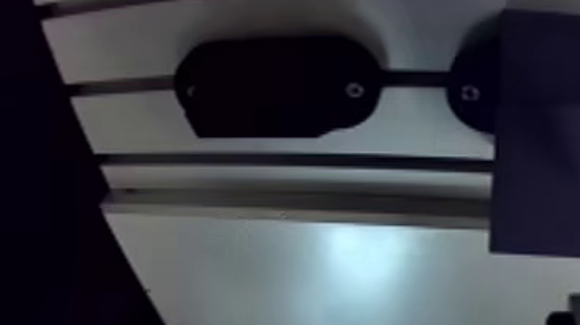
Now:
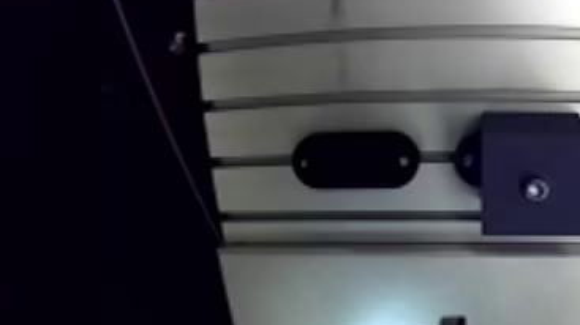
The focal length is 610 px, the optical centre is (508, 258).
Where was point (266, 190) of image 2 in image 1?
[149, 123]
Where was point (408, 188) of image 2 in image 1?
[366, 125]
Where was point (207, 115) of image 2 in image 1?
[46, 25]
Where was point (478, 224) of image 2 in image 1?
[486, 180]
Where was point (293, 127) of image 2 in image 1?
[172, 33]
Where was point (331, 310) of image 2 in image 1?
[267, 279]
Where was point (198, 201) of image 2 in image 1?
[66, 140]
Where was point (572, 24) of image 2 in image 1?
out of view
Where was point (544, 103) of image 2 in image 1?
out of view
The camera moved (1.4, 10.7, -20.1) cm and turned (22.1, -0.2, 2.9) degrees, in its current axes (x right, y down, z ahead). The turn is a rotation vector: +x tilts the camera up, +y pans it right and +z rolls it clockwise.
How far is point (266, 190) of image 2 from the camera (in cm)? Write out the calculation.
In image 1: (149, 123)
Lens distortion: too large to triangulate
Depth ≈ 48.5 cm
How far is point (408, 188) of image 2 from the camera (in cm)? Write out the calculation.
In image 1: (366, 125)
Lens distortion: too large to triangulate
Depth ≈ 48.7 cm
